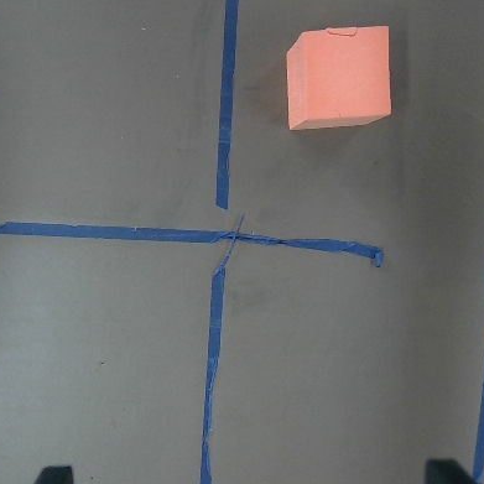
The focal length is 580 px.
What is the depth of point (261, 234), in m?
0.47
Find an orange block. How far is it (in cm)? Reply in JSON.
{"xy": [339, 66], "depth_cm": 39.8}
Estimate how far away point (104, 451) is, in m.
0.48
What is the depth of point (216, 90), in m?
0.46
